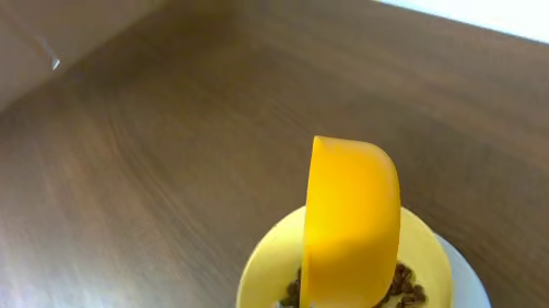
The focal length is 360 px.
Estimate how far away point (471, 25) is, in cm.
42.5
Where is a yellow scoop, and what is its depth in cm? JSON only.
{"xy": [351, 220], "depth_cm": 10.6}
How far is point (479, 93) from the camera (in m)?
0.359
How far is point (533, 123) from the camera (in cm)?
31.9
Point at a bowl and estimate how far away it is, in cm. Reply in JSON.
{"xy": [269, 274], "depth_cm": 22.9}
